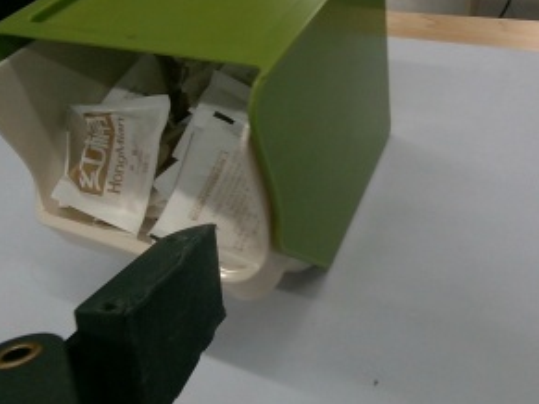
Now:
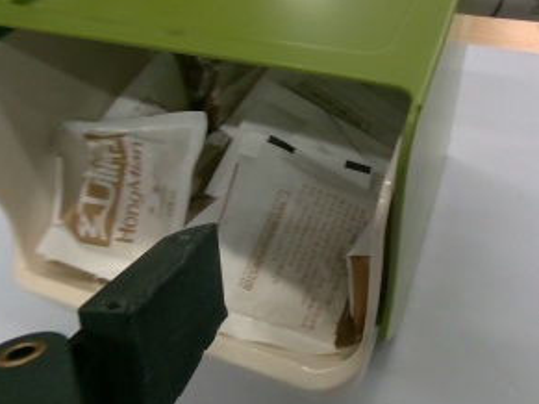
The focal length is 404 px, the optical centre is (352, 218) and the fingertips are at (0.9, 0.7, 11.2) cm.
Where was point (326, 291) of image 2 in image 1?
[253, 224]
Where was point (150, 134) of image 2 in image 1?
[131, 112]
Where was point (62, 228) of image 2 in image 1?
[68, 181]
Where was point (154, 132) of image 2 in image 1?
[134, 111]
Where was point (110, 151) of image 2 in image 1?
[102, 125]
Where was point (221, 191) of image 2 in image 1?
[181, 154]
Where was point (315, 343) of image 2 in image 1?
[243, 261]
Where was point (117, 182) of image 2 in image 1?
[108, 148]
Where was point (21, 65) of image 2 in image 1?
[38, 64]
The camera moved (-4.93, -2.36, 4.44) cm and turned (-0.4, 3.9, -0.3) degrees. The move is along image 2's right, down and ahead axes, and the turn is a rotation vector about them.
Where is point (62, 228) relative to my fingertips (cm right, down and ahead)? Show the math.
Match in image 1: (68, 181)
Lens distortion: small
Without the rotation = (68, 181) rotated by (0.4, -3.9, 0.3) degrees = (25, 174)
Parallax in y = 174 - 228 = -54 px
Pixels from centre = 174 - 218 = -44 px
Depth = (focal length · move down - pixels from centre · move ahead) / parallax = (404 · (-2.36) - (-44) · 4.44) / (-54) = (-953.44 - (-195.36)) / (-54) = -758.08 / (-54) = 14.0 cm
Right of the camera ≈ -10.2 cm
Down from the camera ≈ 0.4 cm
From the fingertips = (right, down, depth) - fingertips = (-10.2, 0.4, 14.0) - (0.9, 0.7, 11.2) = (-11.1, -0.3, 2.8) cm
Between the fingers? no
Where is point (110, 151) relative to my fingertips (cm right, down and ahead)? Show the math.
Match in image 1: (102, 125)
Lens distortion: small
Without the rotation = (102, 125) rotated by (0.4, -3.9, 0.3) degrees = (62, 116)
Parallax in x = 62 - 110 = -48 px
Pixels from centre = 62 - 352 = -290 px
Depth = (focal length · move right - pixels from centre · move ahead) / parallax = (404 · (-4.93) - (-290) · 4.44) / (-48) = (-1991.72 - (-1287.6)) / (-48) = -704.12 / (-48) = 14.7 cm
Right of the camera ≈ -9.0 cm
Down from the camera ≈ -2.4 cm
From the fingertips = (right, down, depth) - fingertips = (-9.0, -2.4, 14.7) - (0.9, 0.7, 11.2) = (-9.9, -3.1, 3.5) cm
Between the fingers? no
